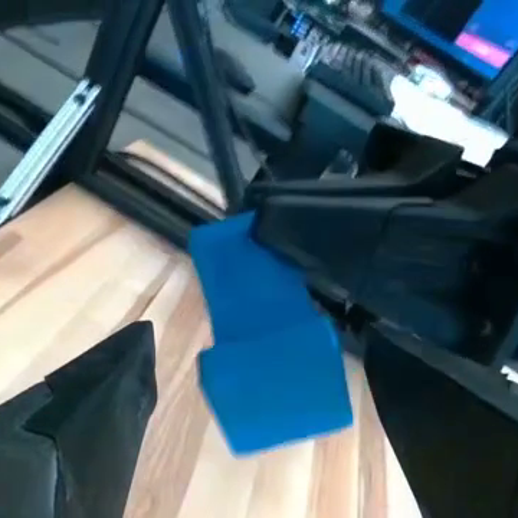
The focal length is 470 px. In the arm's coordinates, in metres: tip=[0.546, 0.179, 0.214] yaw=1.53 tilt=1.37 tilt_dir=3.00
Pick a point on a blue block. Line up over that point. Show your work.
Blue block: at (269, 367)
Going straight down, the gripper lands at: (267, 341)
Error right in the image ≈ 0.003 m
Error up in the image ≈ -0.004 m
Image right, in the arm's axes = (cos(yaw), sin(yaw)) = (cos(1.53), sin(1.53)) = (0.041, 0.999)
Image up, in the arm's axes = (-sin(yaw), cos(yaw)) = (-0.999, 0.041)
Move = error right · image right + error up · image up = 0.003 · (0.041, 0.999) + (-0.004) · (-0.999, 0.041) = (0.004, 0.003) m
Goal = tip + move = (0.546, 0.179) + (0.004, 0.003) = (0.550, 0.182) m
Distance to move = √(0.004² + 0.003²) = 0.005 m
Lined up before moving (within 0.02 m)? 0.005 < 0.02, so yes
